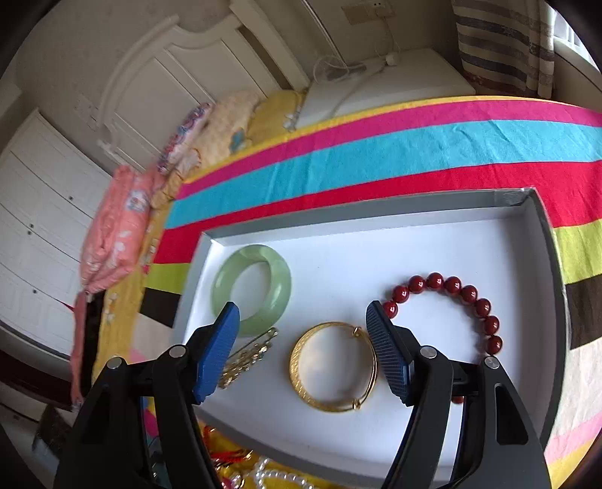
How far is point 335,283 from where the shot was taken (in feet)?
0.531

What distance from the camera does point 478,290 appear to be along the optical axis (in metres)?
0.110

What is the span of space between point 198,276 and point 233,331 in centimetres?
13.4

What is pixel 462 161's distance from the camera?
0.502ft

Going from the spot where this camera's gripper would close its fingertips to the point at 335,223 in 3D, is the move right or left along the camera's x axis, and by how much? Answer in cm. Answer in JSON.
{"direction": "right", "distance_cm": 2.3}

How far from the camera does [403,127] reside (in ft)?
0.657

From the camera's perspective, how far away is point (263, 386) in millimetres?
150

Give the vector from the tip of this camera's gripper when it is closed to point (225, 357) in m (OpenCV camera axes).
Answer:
(-0.035, 0.012, -0.039)

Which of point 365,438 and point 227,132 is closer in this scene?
point 365,438

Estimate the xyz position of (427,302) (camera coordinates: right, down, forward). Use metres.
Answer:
(0.076, 0.033, 0.124)

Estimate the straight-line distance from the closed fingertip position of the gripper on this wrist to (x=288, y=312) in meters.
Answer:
0.044

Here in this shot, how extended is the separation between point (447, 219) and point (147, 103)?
1.425 meters

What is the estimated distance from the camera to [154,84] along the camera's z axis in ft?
2.489

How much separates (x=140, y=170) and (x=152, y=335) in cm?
174.2

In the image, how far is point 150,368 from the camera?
0.066 meters

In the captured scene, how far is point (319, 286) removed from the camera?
167 millimetres

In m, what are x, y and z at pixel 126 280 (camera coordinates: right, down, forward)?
(-0.805, 0.145, 0.830)

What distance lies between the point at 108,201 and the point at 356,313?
1.201m

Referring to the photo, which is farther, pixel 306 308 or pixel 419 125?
pixel 419 125

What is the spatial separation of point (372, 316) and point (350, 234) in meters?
0.080

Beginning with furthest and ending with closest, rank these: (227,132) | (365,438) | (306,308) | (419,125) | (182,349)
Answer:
1. (227,132)
2. (419,125)
3. (306,308)
4. (365,438)
5. (182,349)

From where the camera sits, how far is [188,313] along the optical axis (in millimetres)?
201

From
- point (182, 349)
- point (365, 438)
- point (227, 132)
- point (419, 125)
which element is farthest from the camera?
point (227, 132)

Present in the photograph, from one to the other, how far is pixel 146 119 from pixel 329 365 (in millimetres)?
1494

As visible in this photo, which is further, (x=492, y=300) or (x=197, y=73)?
(x=197, y=73)

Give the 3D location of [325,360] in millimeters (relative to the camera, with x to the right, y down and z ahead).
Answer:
(15, 73, 139)

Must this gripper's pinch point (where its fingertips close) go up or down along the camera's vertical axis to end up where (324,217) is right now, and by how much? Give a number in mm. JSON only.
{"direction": "up", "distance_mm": 59}
